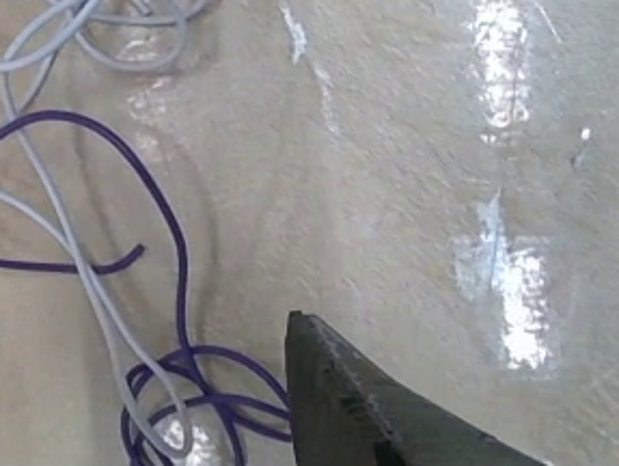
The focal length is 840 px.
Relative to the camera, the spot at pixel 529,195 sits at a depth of 18.7 cm.
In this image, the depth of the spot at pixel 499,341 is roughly 19.1 cm.
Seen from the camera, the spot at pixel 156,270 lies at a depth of 18.9 cm.
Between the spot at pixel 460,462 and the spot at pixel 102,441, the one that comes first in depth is the spot at pixel 460,462.
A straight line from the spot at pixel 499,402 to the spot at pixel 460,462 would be 10.9 cm long.
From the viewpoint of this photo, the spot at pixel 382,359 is 19.1 cm away.
